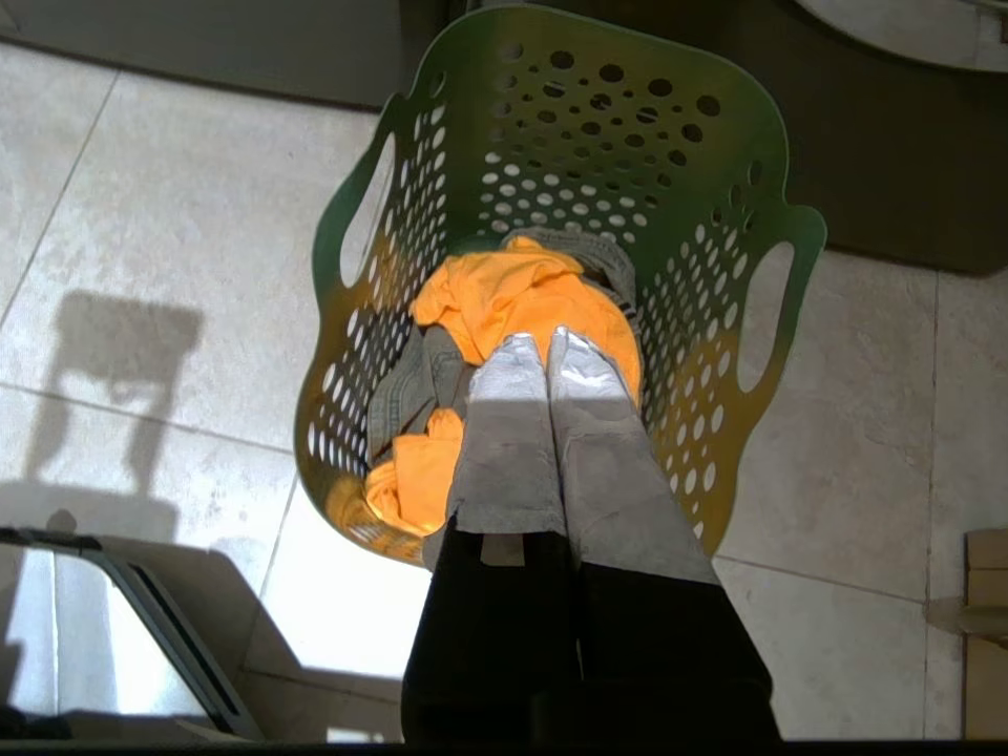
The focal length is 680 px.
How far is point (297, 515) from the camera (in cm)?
69.7
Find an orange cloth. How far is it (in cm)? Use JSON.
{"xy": [506, 292], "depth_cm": 63.6}
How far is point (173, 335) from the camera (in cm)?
74.2
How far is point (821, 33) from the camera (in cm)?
55.9
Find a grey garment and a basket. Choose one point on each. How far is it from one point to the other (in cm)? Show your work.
Grey garment: pixel (422, 386), depth ≈ 62.0 cm
Basket: pixel (575, 124), depth ≈ 61.3 cm
Offset across the image ≈ 27.4 cm
Depth offset = 62.0 − 61.3 = 0.7 cm
Distance = √(offset across the image² + depth offset²) = √(27.4² + 0.7²) = 27.4 cm
